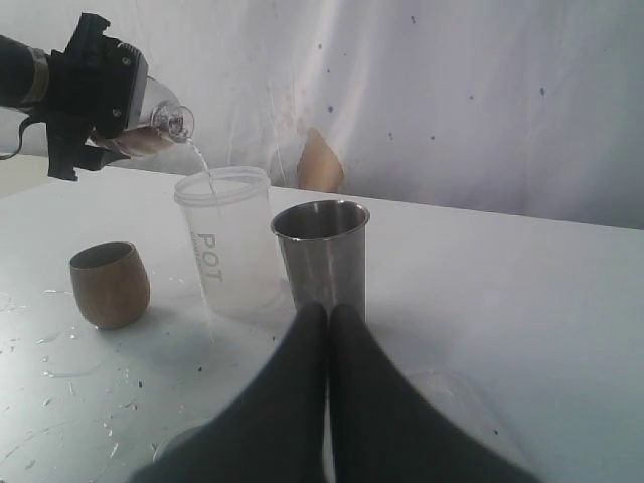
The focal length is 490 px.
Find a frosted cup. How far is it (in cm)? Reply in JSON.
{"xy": [228, 218], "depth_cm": 49.8}
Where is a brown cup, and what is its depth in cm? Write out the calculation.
Pixel: (111, 282)
Edge pixels: (97, 246), (124, 326)
Apparent span = √((124 - 97)² + (326 - 246)²) = 84 px
Physical span ≈ 9.4 cm
Distance from the camera = focal length · physical span / apparent span = 490 · 9.4 / 84 = 54.8 cm
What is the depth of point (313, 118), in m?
0.924
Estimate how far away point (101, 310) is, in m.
0.514
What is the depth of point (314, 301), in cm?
42.7
